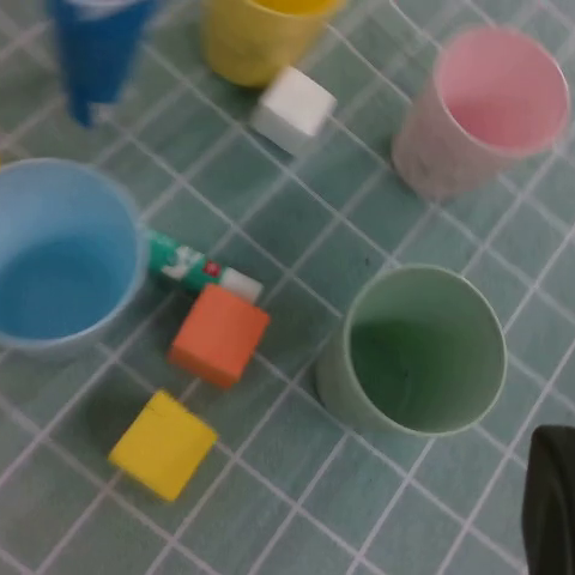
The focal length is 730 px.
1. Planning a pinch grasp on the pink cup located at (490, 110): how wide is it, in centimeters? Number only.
6.8
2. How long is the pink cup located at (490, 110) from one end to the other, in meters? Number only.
0.102
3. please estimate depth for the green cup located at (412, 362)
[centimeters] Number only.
39.7
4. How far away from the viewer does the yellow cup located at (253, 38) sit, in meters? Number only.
0.387
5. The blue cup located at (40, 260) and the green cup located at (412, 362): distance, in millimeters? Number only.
200
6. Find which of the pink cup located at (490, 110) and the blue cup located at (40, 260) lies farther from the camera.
pink cup
